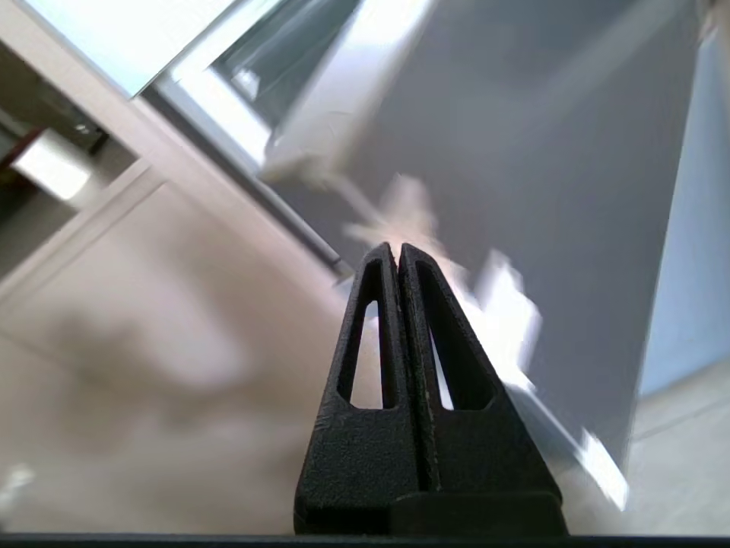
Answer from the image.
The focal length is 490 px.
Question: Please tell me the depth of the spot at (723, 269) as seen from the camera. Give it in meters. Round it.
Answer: 0.88 m

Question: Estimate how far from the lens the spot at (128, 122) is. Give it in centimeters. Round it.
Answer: 66 cm

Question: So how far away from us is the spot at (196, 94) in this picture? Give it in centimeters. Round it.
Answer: 64 cm

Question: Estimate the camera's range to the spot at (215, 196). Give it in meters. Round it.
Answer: 0.74 m

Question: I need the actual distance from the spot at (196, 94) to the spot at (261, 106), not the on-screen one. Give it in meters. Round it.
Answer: 0.09 m

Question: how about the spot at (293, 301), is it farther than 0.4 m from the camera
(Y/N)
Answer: Y

